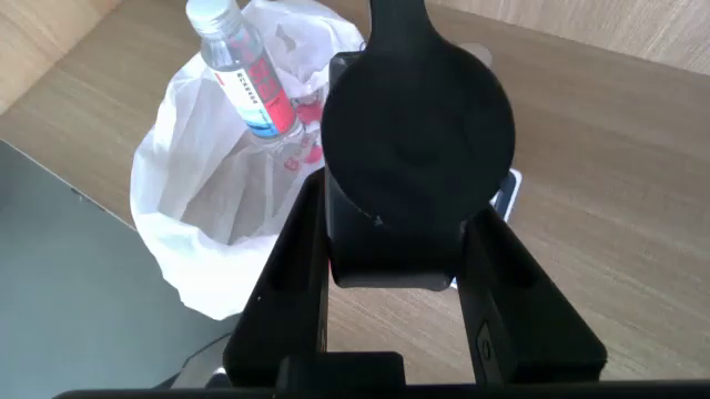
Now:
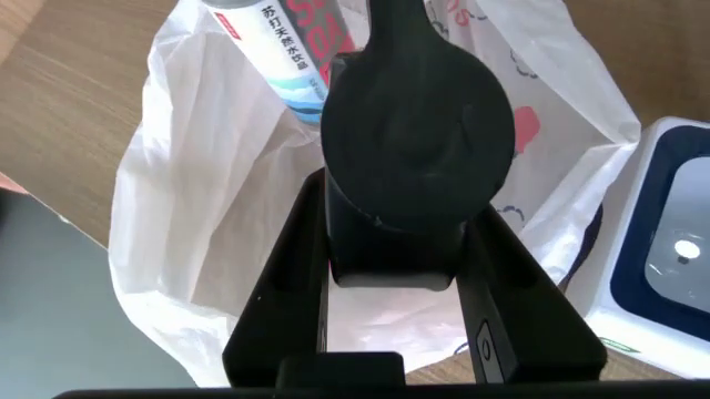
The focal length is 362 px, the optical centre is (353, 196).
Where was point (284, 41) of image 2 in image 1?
[246, 89]
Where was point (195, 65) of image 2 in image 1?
[194, 96]
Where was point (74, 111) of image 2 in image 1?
[95, 119]
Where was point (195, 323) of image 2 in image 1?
[179, 231]
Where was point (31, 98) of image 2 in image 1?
[61, 107]
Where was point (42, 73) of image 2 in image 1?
[72, 91]
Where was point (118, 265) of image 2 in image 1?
[134, 202]
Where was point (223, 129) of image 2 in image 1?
[206, 136]
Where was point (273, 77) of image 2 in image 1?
[240, 106]
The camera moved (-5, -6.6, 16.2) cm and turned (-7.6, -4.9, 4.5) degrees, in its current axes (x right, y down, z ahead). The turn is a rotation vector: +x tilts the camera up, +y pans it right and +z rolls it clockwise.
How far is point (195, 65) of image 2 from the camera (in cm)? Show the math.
In image 1: (194, 96)
Lens distortion: small
Corrected for the turn = (194, 96) rotated by (7.6, 4.9, -4.5) degrees = (214, 59)
Parallax in x = 214 - 195 = 19 px
Pixels from centre = 214 - 353 = -139 px
Depth = (focal length * move right - pixels from centre * move ahead) / parallax = (362 * (-5) - (-139) * 16.2) / 19 = (-1810 - (-2251.8)) / 19 = 441.8 / 19 = 23.3 cm
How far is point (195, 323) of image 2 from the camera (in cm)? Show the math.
In image 1: (179, 231)
Lens distortion: small
Corrected for the turn = (179, 231) rotated by (7.6, 4.9, -4.5) degrees = (218, 194)
Parallax in y = 194 - 323 = -129 px
Pixels from centre = 194 - 196 = -2 px
Depth = (focal length * move down - pixels from centre * move ahead) / parallax = (362 * (-6.6) - (-2) * 16.2) / (-129) = (-2389.2 - (-32.4)) / (-129) = -2356.8 / (-129) = 18.3 cm
